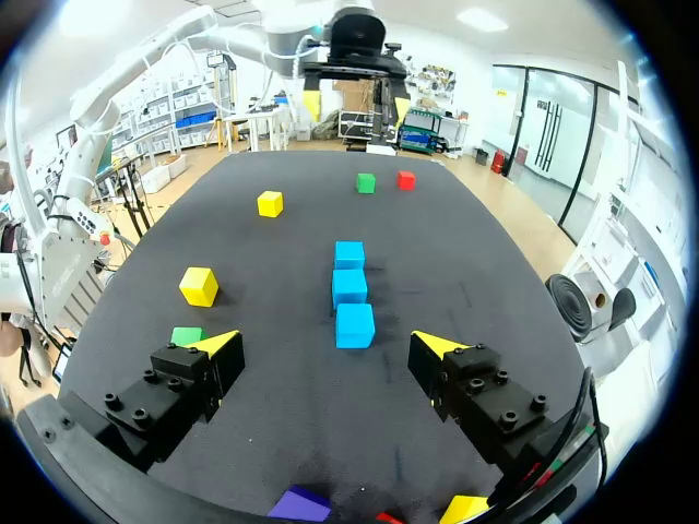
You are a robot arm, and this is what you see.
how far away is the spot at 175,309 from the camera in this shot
20.8 cm
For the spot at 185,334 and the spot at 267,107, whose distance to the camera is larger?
the spot at 267,107
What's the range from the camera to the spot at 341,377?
17.3 cm
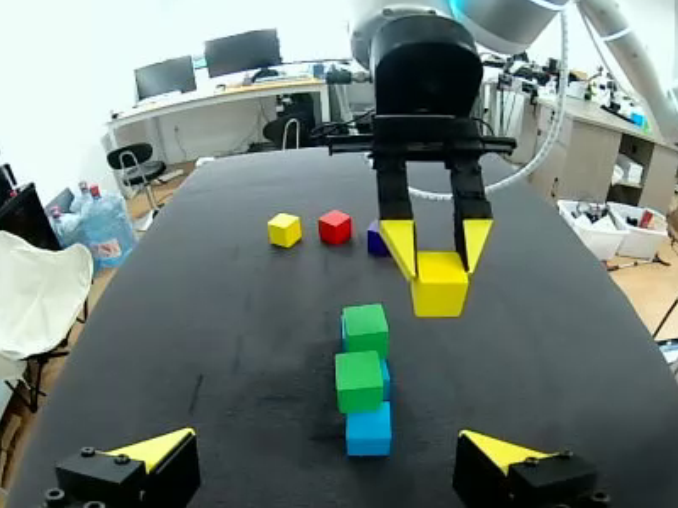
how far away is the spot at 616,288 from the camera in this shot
36.7 cm
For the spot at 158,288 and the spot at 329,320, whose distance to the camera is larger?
the spot at 158,288
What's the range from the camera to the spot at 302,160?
74.1 cm
